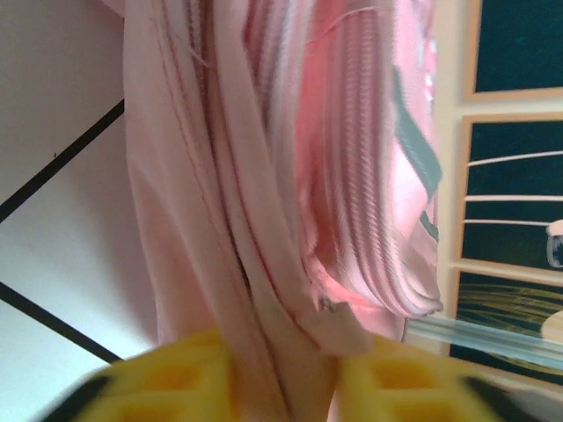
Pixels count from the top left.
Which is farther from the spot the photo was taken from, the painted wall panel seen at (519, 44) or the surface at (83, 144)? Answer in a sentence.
From the camera's viewpoint, the farther of the painted wall panel seen at (519, 44) and the surface at (83, 144) is the painted wall panel seen at (519, 44).
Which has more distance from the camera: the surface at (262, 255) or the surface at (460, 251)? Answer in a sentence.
Seen from the camera, of the surface at (460, 251) and the surface at (262, 255) the further one is the surface at (460, 251).
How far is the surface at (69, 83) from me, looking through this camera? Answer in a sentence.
Relative to the camera, the surface at (69, 83) sits at a depth of 11.8 cm.
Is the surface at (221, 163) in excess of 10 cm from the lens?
nope
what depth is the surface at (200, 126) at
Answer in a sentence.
In camera coordinates, the surface at (200, 126) has a depth of 8.0 cm.
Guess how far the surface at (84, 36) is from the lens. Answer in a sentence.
In this image, the depth of the surface at (84, 36) is roughly 12.0 cm.
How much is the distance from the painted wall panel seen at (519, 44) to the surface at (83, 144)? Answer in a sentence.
Taking depth into account, the painted wall panel seen at (519, 44) and the surface at (83, 144) are 44.9 cm apart.
